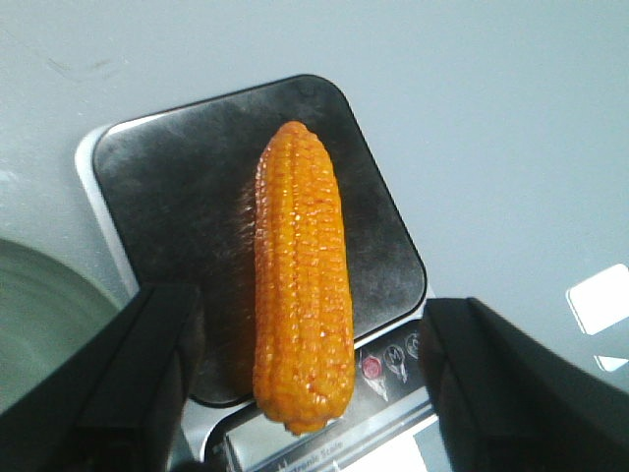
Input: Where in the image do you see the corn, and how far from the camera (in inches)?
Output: (302, 270), 7.7 inches
